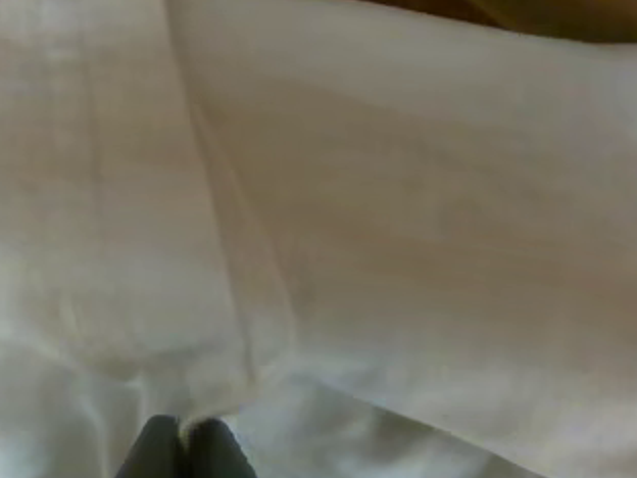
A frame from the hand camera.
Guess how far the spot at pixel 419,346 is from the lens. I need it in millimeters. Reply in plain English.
Relative to the camera, the spot at pixel 419,346 sits at a depth of 100mm.

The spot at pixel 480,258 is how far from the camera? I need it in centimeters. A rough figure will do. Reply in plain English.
The distance between the lens and the spot at pixel 480,258 is 11cm.

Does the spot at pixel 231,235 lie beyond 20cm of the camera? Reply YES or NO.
NO

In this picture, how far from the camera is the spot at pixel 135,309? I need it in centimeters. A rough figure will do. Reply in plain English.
From the viewpoint of this photo, the spot at pixel 135,309 is 10cm away.

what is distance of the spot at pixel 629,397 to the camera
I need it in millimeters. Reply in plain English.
The distance from the camera to the spot at pixel 629,397 is 104mm.

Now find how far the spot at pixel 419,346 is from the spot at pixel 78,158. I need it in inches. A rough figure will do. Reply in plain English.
The distance separating the spot at pixel 78,158 and the spot at pixel 419,346 is roughly 2in.

